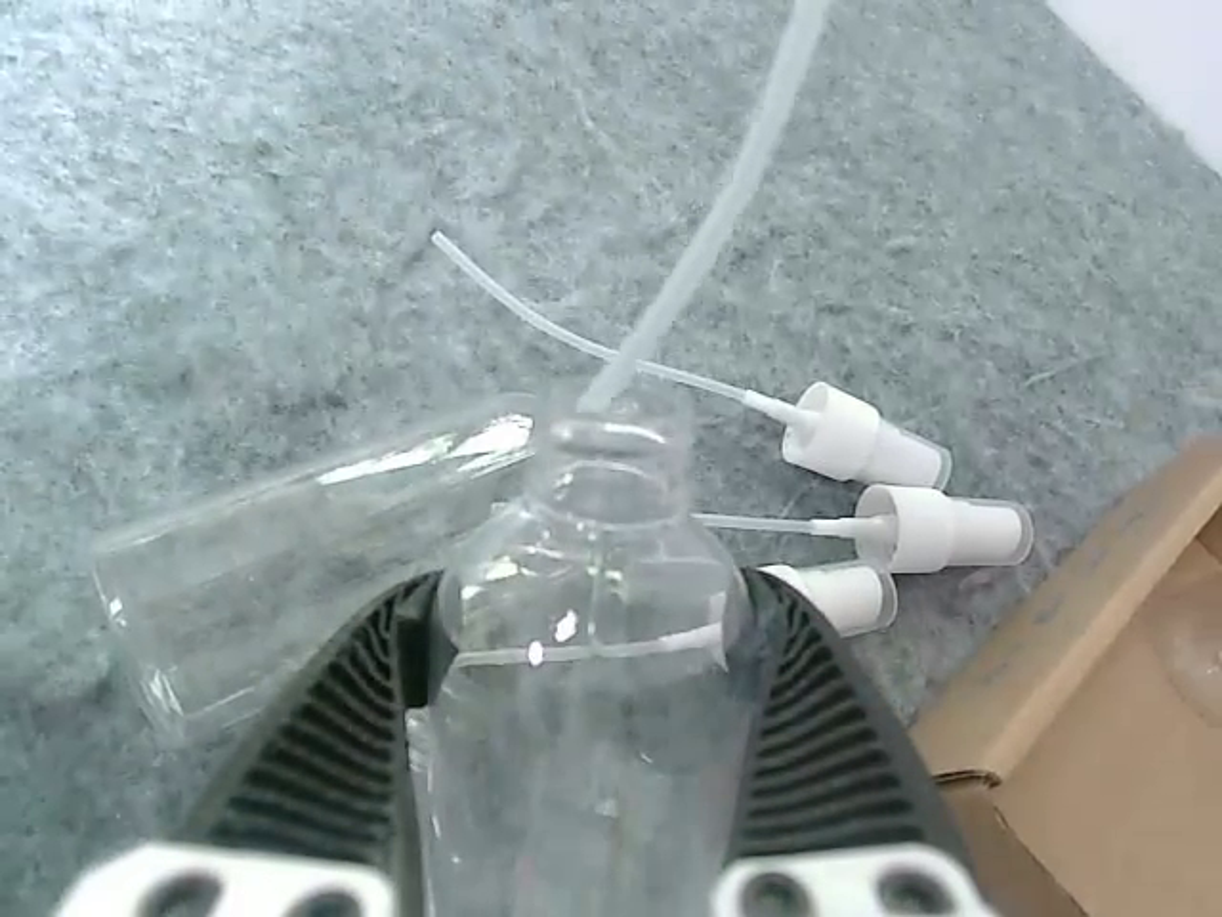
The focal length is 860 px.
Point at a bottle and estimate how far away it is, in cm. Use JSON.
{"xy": [608, 822], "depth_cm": 12.0}
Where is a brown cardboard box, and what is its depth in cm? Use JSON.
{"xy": [1075, 765], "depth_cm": 21.1}
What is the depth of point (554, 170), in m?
0.255
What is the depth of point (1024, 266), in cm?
29.4
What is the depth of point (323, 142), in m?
0.238
